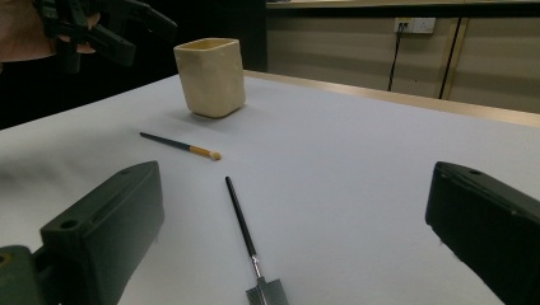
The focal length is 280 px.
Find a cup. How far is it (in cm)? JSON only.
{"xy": [209, 57], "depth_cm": 39.4}
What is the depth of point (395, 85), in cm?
144.7
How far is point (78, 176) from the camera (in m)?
0.34
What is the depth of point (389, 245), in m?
0.22
